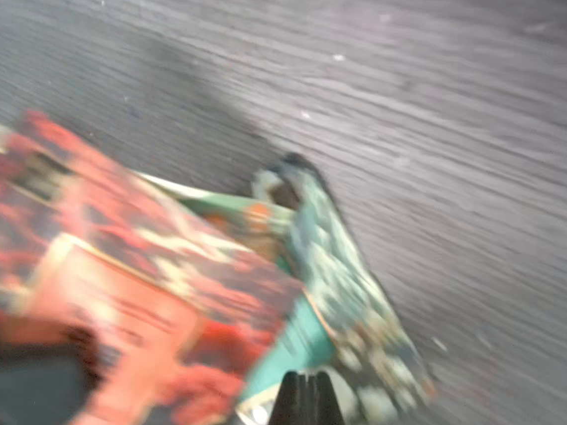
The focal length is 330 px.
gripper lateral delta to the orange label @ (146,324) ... left: 4.2 centimetres
